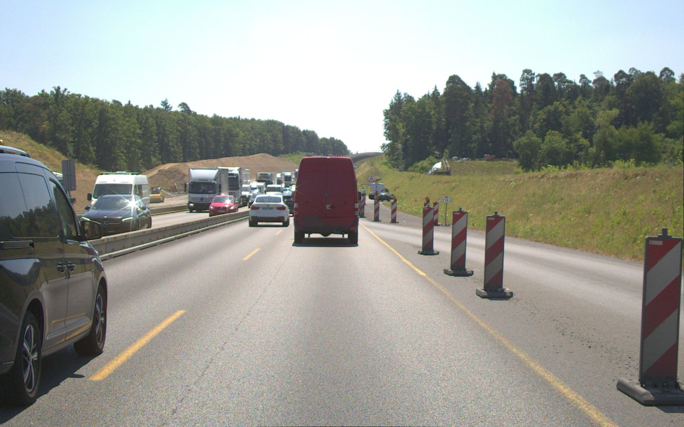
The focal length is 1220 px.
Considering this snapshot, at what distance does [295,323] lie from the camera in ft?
46.2

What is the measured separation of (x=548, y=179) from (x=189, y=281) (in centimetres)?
5843

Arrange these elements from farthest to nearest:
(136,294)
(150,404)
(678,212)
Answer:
(678,212), (136,294), (150,404)

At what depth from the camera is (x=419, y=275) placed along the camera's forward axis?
73.3 feet

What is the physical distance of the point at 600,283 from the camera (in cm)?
2120

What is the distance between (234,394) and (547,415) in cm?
233

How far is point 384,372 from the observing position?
414 inches

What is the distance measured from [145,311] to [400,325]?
11.5 feet

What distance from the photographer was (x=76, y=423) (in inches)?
312

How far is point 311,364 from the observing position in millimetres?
10737

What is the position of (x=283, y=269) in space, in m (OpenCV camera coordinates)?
(-1.09, 1.17, 23.77)

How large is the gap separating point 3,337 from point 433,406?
9.92 feet

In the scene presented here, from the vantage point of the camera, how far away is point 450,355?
11.6 meters

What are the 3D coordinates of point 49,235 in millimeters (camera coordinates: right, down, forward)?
(-2251, 199, 9471)

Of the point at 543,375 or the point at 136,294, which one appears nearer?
the point at 543,375

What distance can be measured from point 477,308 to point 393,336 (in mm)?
3416

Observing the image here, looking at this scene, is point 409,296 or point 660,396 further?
point 409,296

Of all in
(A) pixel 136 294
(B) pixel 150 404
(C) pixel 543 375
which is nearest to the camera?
(B) pixel 150 404

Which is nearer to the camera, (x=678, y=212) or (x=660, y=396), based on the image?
(x=660, y=396)

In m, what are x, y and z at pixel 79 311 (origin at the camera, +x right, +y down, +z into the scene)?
(-2.10, 0.82, 9.83)

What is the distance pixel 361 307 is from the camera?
16.4 m

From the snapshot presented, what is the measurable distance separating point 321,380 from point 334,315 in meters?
5.16

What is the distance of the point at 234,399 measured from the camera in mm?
9069
